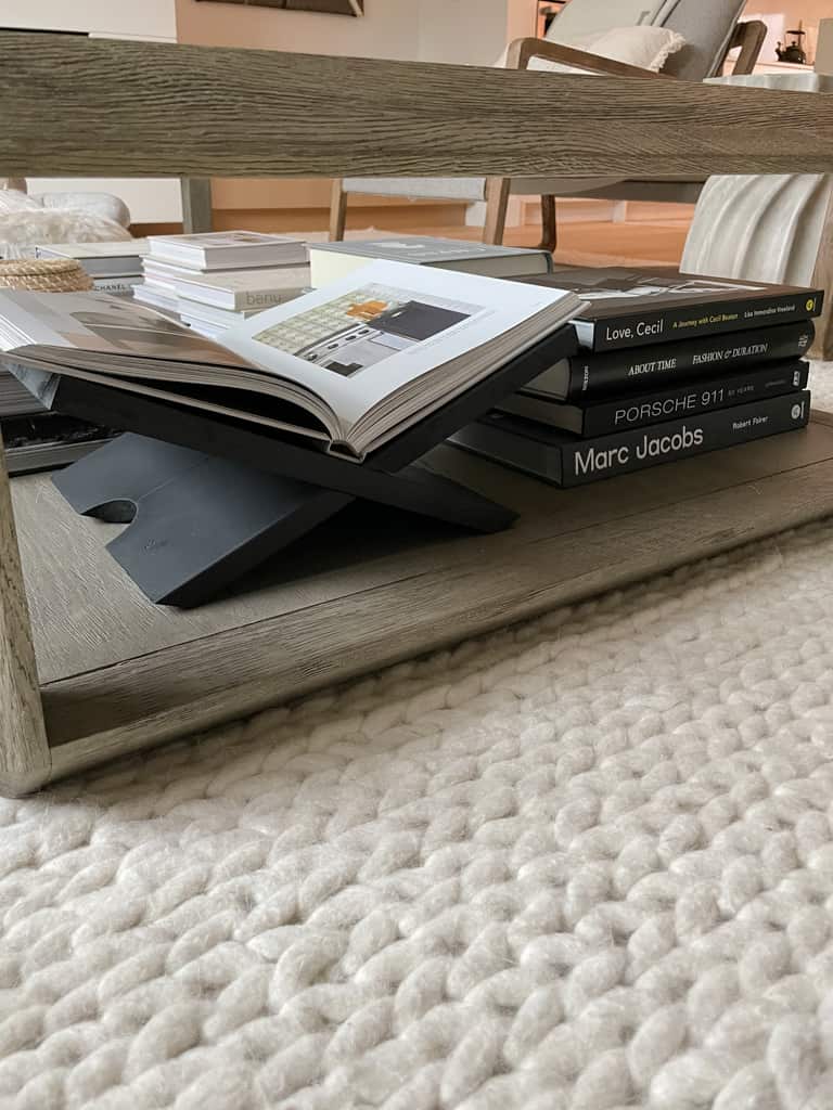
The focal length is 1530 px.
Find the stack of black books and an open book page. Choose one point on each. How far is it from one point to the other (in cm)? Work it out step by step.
Stack of black books: pixel (655, 374), depth: about 135.9 cm
Open book page: pixel (382, 331), depth: about 125.5 cm
Difference in the image plane: about 24.1 cm
Depth difference = 135.9 - 125.5 = 10.4 cm
Straight-line distance = sqrt(difference in the image plane^2 + depth difference^2) = sqrt(24.1^2 + 10.4^2) = 26.2 cm
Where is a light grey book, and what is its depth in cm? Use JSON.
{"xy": [426, 256], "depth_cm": 147.4}
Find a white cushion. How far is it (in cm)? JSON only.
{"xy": [614, 49], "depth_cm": 329.9}
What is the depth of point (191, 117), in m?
0.934
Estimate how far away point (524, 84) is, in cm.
102.9
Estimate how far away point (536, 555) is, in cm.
120.8
